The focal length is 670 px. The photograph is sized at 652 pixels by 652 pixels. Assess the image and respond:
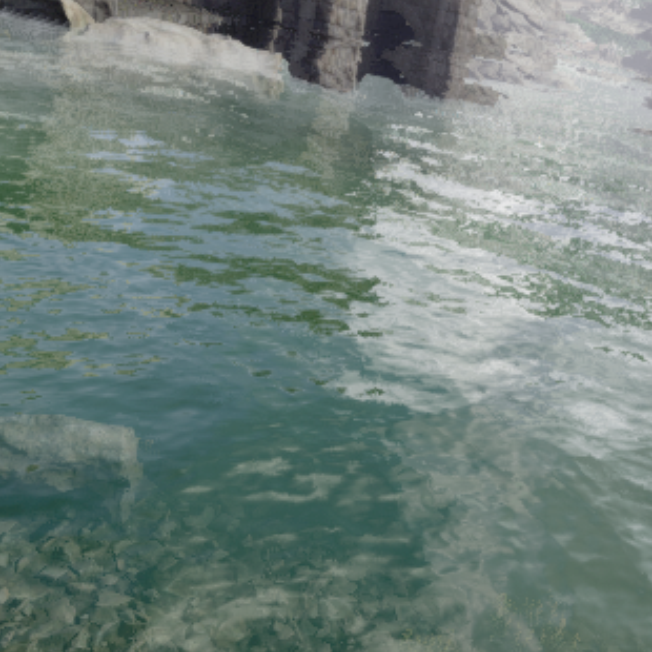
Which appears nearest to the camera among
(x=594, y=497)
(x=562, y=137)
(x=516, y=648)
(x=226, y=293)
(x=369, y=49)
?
(x=516, y=648)

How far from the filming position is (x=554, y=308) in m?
8.34

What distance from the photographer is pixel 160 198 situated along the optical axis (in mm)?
8486

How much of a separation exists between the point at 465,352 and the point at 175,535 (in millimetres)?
3827

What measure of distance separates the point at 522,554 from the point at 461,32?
28.7 metres

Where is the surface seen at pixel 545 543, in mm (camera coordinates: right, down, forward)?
(1443, 1428, 4125)

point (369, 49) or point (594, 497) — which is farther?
point (369, 49)

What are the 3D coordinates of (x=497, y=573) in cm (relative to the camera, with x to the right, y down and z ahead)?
(103, 149, 380)

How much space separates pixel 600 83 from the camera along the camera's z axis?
134ft

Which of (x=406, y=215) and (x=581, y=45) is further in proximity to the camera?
(x=581, y=45)

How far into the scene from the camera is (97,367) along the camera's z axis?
5.08m

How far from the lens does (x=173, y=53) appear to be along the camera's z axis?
40.2 ft

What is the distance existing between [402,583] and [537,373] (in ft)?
11.6

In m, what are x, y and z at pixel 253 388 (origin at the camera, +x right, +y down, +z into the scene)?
(-0.52, 0.50, 5.24)

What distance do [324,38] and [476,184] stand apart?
33.0ft

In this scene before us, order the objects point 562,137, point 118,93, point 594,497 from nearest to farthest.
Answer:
point 594,497 → point 118,93 → point 562,137

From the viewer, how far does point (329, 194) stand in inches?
405

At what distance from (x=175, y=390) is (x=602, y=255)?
8.64m

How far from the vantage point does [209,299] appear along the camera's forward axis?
654cm

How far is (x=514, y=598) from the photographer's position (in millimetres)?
3622

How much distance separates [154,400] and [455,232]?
21.9 ft

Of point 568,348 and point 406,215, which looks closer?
point 568,348

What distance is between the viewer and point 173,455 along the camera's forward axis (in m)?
4.28
